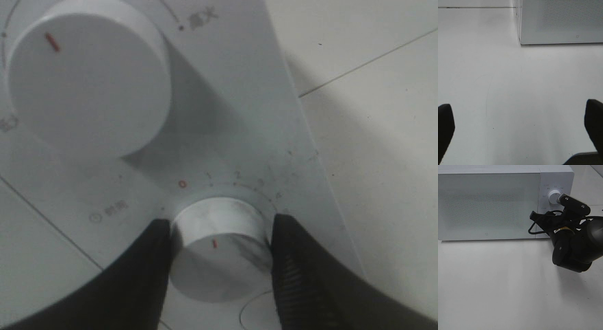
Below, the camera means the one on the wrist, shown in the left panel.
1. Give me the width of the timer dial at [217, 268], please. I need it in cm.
Approx. 3.1 cm
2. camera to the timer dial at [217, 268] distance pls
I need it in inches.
Approx. 4.4 in
